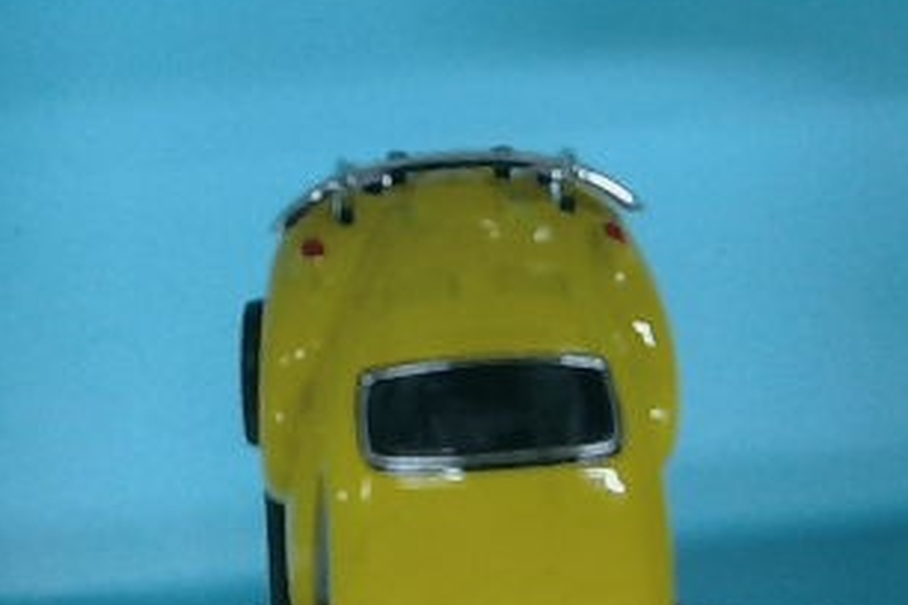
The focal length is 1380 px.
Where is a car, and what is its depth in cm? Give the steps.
Position in the image: (452, 351)
Edges: (278, 529), (666, 527)
Apparent size = √((666 − 278)² + (529 − 527)²) = 388 px
Actual size ≈ 4.0 cm
Depth = focal length × actual size ÷ apparent size = 1380 × 4.0 ÷ 388 = 14.2 cm
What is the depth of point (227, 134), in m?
0.296
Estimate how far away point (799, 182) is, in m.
0.307
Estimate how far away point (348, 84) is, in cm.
29.5
